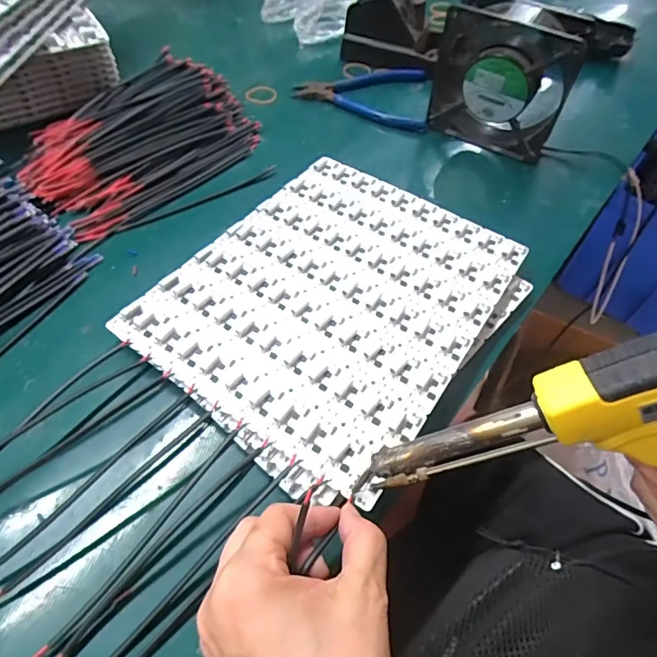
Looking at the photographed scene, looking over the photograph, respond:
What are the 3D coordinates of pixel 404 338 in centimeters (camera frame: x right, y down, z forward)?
(5.1, 0.7, 32.2)

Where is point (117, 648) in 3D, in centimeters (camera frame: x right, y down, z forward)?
(-10.6, 16.0, 23.8)

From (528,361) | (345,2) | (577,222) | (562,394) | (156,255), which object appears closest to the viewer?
(562,394)

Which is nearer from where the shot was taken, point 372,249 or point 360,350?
point 360,350

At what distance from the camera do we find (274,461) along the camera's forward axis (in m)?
0.28

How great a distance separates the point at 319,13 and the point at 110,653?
70.1 centimetres

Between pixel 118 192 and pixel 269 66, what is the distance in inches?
13.27

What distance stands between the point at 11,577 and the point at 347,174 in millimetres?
364

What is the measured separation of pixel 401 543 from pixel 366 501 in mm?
176

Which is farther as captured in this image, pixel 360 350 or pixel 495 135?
pixel 495 135

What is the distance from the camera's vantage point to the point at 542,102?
0.53 m

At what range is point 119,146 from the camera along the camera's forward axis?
427 mm

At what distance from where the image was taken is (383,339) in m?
0.32

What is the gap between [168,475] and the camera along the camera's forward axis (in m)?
0.29

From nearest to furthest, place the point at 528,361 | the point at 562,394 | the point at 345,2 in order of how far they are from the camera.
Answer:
the point at 562,394, the point at 345,2, the point at 528,361

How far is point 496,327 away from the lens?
0.35m

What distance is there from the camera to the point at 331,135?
0.50m

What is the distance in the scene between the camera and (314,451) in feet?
0.90

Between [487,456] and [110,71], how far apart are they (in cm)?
51.3

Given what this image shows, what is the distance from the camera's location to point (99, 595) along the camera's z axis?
0.822 ft

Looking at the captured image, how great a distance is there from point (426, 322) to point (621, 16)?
655 mm

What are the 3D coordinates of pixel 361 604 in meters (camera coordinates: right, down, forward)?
(0.013, 0.111, 0.192)

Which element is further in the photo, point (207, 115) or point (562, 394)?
point (207, 115)
